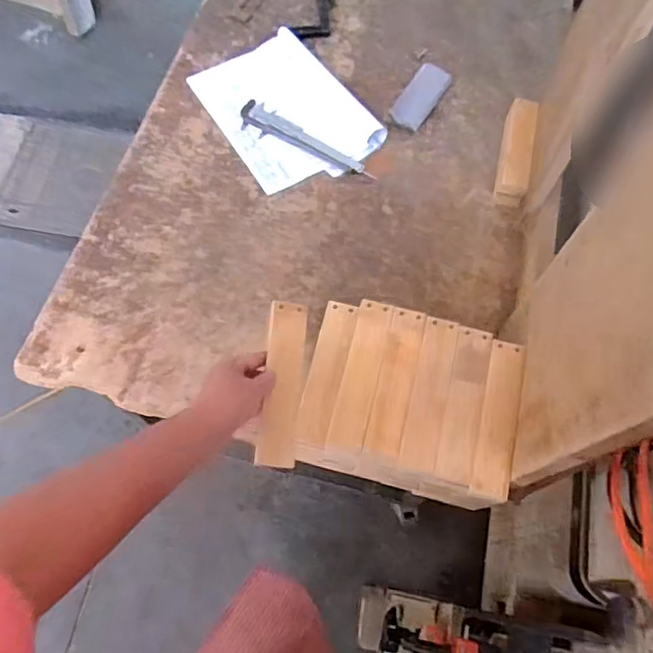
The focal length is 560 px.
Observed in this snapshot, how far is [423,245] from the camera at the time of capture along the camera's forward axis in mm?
910

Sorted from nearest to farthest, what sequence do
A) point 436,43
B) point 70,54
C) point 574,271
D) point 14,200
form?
point 574,271 < point 436,43 < point 14,200 < point 70,54

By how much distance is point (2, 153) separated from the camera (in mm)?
1897

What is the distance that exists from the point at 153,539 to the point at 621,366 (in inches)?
50.25

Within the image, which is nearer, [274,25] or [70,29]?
[274,25]

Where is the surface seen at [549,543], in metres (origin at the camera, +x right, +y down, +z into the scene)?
(0.360, 0.350, 0.908)

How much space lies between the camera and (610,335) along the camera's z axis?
0.449 meters

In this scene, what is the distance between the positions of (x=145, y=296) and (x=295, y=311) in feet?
1.013

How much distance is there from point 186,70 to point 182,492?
3.136 feet

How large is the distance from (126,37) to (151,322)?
162.4cm

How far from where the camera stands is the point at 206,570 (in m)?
1.269

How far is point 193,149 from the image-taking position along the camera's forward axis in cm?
97.2

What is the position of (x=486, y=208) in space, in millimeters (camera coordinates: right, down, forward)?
(259, -192, 913)

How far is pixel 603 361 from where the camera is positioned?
17.61 inches

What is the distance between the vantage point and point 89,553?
0.405 metres

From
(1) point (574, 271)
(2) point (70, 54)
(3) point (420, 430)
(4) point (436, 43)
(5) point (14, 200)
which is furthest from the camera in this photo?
(2) point (70, 54)

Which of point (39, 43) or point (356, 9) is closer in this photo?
point (356, 9)

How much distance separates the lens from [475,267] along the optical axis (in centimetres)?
87.9

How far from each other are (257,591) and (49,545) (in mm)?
379

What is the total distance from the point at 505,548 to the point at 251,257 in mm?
768

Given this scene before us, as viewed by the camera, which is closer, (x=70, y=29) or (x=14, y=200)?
(x=14, y=200)

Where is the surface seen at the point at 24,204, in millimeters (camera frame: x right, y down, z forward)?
(-976, -395, 1819)

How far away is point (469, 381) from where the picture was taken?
0.656 meters
